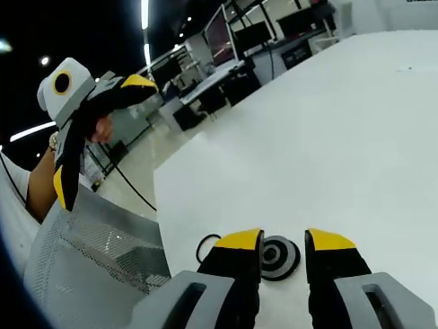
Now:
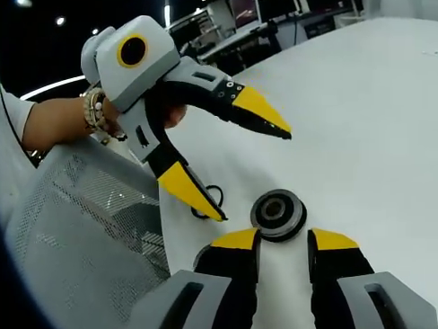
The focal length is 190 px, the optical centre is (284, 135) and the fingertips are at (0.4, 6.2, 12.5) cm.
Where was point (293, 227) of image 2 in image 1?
[289, 268]
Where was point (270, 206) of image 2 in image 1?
[267, 252]
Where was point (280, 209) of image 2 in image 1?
[276, 254]
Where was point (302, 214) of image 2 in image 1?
[295, 256]
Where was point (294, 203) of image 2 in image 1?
[288, 247]
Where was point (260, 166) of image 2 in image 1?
[252, 199]
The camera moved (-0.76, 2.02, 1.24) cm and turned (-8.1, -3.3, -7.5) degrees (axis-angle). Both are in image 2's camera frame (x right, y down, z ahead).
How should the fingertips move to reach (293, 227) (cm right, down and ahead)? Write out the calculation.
Same point in image 1: (289, 268)
Lens distortion: too large to triangulate
Estimated depth ≈ 12.6 cm
Right of the camera ≈ 0.7 cm
Down from the camera ≈ 6.6 cm
Offset = (right, down, depth) − fingertips = (0.7, 6.6, 12.6) − (0.4, 6.2, 12.5) = (0.3, 0.4, 0.1) cm
Between the fingers? yes
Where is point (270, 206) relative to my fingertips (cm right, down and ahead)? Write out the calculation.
Same point in image 1: (267, 252)
Lens distortion: too large to triangulate
Estimated depth ≈ 14.1 cm
Right of the camera ≈ -1.1 cm
Down from the camera ≈ 5.5 cm
Offset = (right, down, depth) − fingertips = (-1.1, 5.5, 14.1) − (0.4, 6.2, 12.5) = (-1.5, -0.7, 1.6) cm
Between the fingers? no
